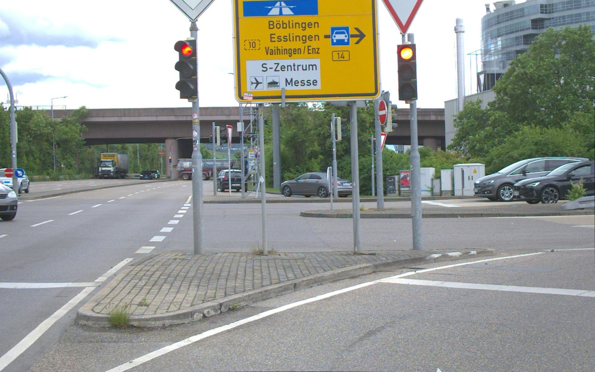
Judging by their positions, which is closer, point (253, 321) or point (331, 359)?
point (331, 359)

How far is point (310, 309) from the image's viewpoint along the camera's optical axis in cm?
1102

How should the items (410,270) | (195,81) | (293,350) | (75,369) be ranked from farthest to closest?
(195,81), (410,270), (293,350), (75,369)

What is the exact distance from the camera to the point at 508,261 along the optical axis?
16.4 metres

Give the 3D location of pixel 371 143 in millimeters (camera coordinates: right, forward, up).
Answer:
(4519, 63334, 2295)

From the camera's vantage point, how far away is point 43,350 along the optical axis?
341 inches

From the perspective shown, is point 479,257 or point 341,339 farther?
point 479,257

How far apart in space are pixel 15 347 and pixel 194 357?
153cm

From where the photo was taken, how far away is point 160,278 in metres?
12.7

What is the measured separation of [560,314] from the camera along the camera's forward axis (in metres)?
10.8

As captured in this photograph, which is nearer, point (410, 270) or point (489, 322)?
point (489, 322)

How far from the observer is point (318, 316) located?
10.6m

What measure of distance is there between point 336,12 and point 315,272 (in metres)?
4.71

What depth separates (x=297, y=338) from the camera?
934cm

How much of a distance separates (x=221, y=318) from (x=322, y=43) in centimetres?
706

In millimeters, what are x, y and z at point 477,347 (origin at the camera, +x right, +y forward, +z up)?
(1517, 8863, -1367)

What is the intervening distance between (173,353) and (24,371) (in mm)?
1315

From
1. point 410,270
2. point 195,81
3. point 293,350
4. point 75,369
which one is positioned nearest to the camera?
point 75,369

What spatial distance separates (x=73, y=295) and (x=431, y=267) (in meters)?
5.48

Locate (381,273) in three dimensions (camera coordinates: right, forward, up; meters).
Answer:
(1.13, 13.96, -1.19)

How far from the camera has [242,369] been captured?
7967 mm

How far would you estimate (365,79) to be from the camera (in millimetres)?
16321

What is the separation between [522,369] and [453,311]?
9.38ft
